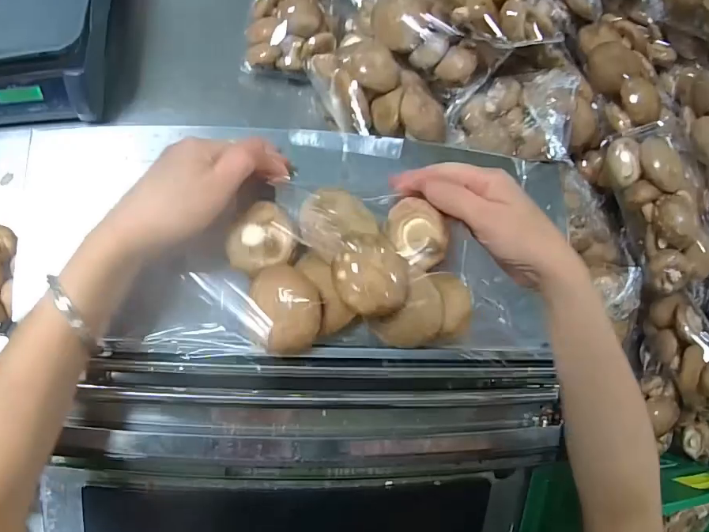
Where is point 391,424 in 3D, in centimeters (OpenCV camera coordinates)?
(3.5, 12.7, 38.6)

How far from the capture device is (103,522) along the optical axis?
0.348 m

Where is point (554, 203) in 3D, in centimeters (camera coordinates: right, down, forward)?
(20.1, -6.3, 45.1)

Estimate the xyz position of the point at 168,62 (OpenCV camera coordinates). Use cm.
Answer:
(-22.5, -27.5, 56.8)

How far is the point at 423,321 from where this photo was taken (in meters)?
0.345

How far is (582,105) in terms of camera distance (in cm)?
50.5

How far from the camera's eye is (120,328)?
338mm

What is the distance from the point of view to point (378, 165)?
1.335 feet

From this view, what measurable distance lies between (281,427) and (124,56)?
49.7cm

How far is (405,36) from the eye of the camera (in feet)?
1.667

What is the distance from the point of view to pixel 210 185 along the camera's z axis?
285 millimetres

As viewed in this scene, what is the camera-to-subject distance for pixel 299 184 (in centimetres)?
38.8

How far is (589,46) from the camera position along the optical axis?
53.6 cm
